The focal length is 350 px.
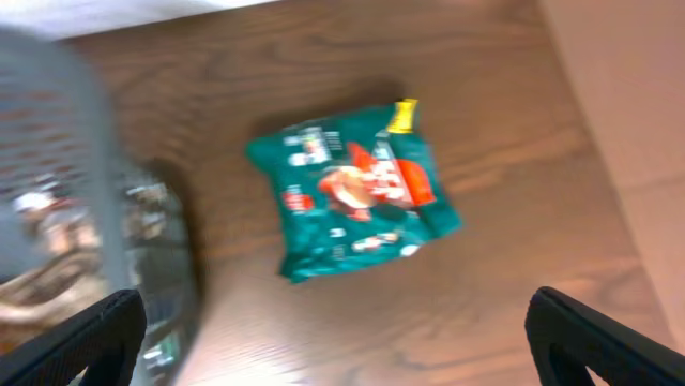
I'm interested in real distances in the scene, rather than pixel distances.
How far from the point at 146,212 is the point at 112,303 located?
29.4 centimetres

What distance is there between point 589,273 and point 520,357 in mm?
162

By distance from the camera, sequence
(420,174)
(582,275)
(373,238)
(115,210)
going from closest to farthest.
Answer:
1. (115,210)
2. (373,238)
3. (420,174)
4. (582,275)

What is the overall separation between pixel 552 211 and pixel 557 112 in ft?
0.52

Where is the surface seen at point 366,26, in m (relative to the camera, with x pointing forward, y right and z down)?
(0.534, 0.042, -0.255)

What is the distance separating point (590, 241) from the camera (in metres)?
0.52

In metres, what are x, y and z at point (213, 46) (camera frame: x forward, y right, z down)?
(0.504, -0.184, -0.211)

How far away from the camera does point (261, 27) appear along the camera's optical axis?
517 mm

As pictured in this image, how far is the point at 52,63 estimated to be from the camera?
0.22 m

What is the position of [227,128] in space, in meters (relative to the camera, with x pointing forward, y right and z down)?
(0.487, -0.157, -0.089)

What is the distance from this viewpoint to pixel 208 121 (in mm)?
486

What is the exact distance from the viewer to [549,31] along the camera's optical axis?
1.854 feet

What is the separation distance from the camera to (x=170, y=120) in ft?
1.58

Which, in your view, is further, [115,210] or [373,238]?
[373,238]

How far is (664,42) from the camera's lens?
1.398 feet

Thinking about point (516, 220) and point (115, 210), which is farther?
point (516, 220)

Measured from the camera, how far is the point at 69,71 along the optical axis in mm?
218

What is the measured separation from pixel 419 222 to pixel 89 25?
0.52 meters

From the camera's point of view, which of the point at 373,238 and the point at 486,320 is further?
the point at 486,320

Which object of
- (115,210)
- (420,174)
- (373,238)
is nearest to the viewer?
(115,210)

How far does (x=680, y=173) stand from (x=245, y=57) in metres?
0.61

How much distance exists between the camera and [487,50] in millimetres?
548

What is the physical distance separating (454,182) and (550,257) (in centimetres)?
17.9
